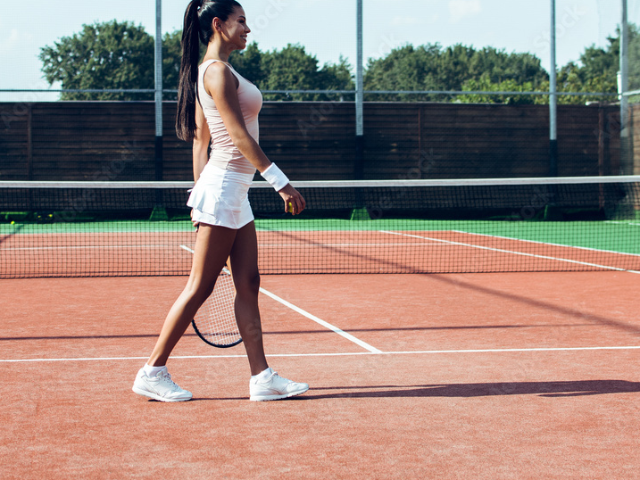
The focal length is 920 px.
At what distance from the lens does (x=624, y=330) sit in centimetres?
619

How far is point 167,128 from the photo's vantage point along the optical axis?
2048cm

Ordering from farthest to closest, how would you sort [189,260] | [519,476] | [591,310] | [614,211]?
[614,211]
[189,260]
[591,310]
[519,476]

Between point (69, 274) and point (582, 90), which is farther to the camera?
point (582, 90)

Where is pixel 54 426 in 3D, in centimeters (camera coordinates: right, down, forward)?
(-106, 75, 368)

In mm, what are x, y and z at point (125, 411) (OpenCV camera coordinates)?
(-836, 738, 3954)

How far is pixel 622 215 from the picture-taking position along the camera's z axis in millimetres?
20365

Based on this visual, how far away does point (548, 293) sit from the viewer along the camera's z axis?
8.27 m

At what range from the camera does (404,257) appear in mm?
12098

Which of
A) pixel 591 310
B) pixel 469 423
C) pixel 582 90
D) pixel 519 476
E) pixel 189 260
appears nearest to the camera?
pixel 519 476

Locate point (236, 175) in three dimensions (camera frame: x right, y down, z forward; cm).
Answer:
(-36, -28, 404)

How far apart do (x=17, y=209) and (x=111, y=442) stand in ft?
56.7

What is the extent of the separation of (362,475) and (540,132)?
20.0m

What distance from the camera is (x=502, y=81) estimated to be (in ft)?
242

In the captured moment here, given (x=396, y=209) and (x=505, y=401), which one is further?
(x=396, y=209)

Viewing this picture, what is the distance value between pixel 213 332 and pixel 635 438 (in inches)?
80.4

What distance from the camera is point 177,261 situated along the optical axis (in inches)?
449

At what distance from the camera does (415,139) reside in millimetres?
21608

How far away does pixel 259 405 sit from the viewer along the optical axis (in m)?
4.09

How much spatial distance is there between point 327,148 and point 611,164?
23.1 ft

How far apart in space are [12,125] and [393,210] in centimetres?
875

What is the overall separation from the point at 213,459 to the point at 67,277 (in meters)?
6.79

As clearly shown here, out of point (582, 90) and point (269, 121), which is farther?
point (582, 90)
